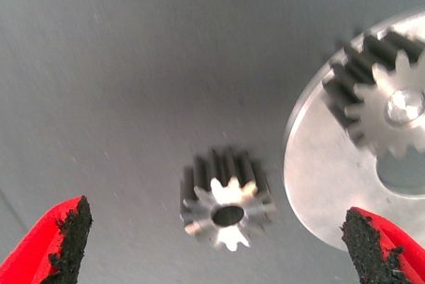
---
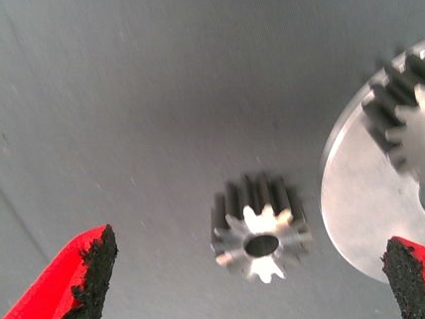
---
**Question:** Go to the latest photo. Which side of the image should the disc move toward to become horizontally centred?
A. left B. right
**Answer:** A

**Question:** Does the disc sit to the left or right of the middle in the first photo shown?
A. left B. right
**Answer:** B

